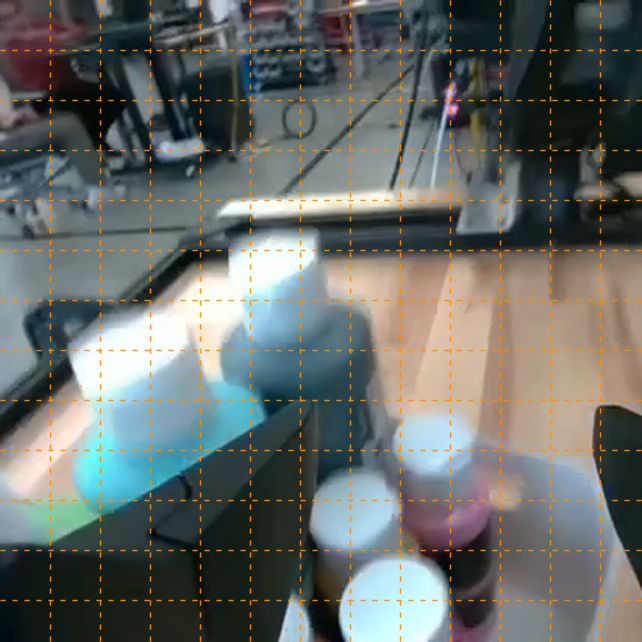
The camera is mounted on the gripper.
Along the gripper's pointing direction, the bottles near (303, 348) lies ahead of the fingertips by 62 mm.
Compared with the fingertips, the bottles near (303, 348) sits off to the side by 40 mm left.
